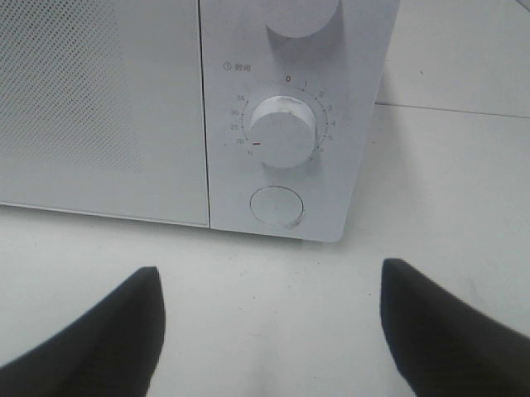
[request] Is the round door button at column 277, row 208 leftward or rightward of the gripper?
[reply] right
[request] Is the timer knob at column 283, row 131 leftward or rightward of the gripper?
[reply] right
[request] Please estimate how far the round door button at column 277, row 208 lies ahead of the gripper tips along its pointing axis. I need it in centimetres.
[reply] 14.8
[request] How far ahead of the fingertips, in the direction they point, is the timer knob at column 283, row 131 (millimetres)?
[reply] 112
